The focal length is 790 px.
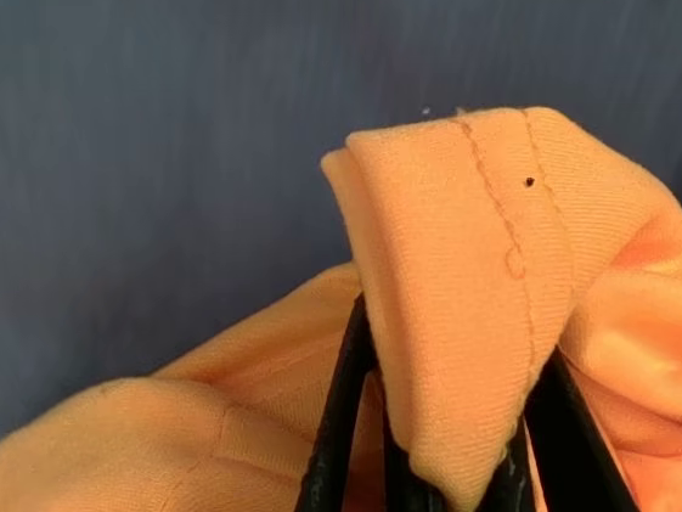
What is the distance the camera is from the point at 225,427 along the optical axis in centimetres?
15.3

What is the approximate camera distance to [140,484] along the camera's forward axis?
0.472 ft

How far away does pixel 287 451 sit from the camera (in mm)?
149

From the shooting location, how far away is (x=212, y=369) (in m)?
0.171

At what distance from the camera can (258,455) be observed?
0.488 ft

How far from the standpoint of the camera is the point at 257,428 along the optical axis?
15.3 centimetres

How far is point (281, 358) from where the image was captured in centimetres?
16.8
